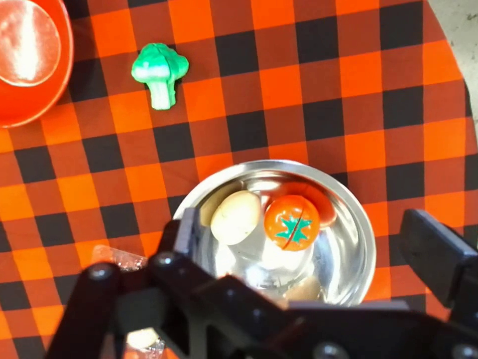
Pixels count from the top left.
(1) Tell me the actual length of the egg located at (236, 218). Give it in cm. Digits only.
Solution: 6.3
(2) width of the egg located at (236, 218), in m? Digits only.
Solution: 0.045
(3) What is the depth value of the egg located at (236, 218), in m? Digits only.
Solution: 0.380
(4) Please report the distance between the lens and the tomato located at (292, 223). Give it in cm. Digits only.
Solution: 36.9
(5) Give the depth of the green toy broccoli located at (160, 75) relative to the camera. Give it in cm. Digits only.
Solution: 33.1
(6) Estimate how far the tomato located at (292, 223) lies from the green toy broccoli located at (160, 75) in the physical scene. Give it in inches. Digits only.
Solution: 7.5
